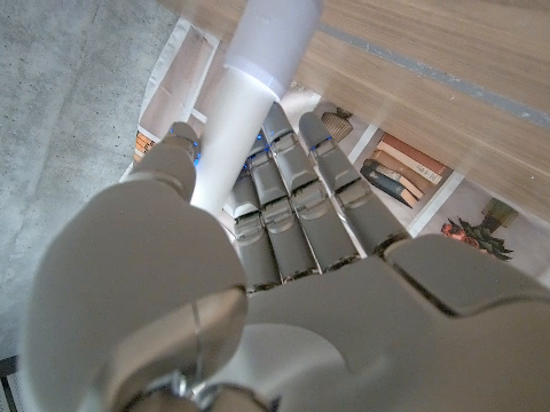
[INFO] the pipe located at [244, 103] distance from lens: 12 cm
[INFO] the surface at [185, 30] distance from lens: 81 cm
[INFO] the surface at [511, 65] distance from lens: 19 cm
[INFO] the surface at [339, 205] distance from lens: 12 cm
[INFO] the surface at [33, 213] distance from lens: 86 cm
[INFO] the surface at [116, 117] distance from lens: 90 cm
